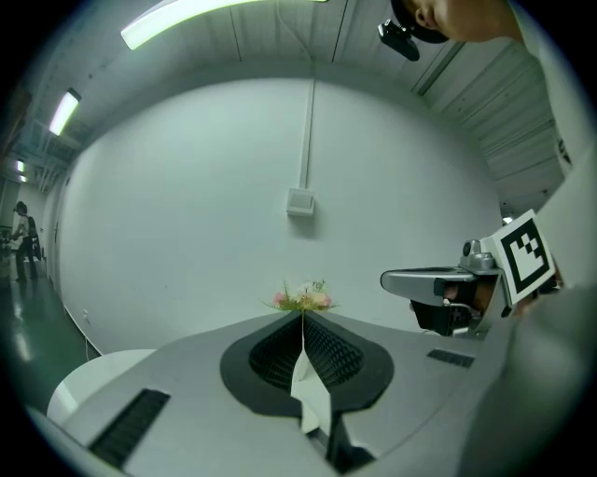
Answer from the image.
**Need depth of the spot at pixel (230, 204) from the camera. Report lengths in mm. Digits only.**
470

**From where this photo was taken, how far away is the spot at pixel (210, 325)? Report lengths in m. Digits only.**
0.430

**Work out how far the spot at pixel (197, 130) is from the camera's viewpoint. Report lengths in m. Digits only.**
0.487

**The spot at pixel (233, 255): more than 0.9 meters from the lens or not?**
nope

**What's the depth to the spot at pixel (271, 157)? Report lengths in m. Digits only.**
0.491

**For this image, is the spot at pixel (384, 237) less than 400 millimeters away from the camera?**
nope

